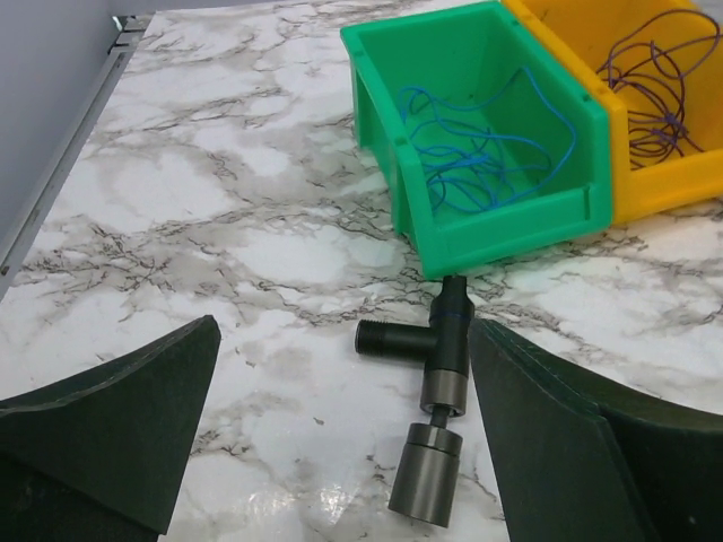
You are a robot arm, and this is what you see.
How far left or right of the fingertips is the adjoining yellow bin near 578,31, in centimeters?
Approximately 17.6 cm right.
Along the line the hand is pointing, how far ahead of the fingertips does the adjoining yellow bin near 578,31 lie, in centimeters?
I'd say 28.9 cm.
